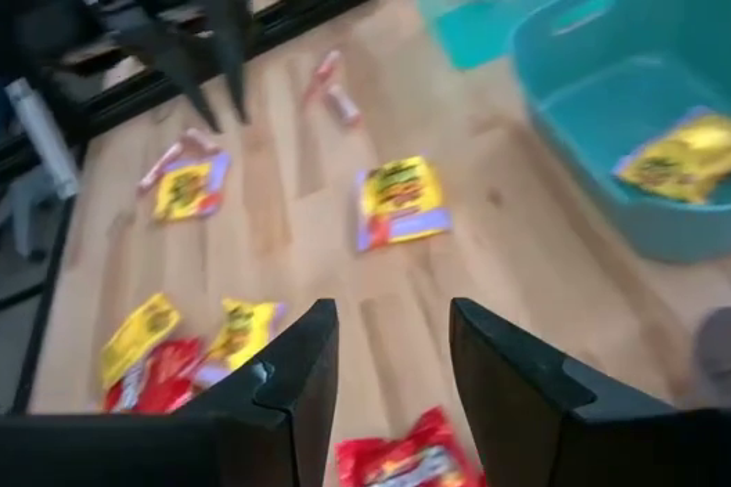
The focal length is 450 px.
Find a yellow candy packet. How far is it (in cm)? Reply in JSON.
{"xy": [147, 327], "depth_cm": 38.1}
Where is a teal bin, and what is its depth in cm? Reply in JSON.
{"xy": [627, 61], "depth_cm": 36.2}
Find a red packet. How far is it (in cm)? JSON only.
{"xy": [417, 465], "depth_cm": 25.0}
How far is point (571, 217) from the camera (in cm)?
31.7
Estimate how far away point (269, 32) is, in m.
0.579
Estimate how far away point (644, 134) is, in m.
0.326
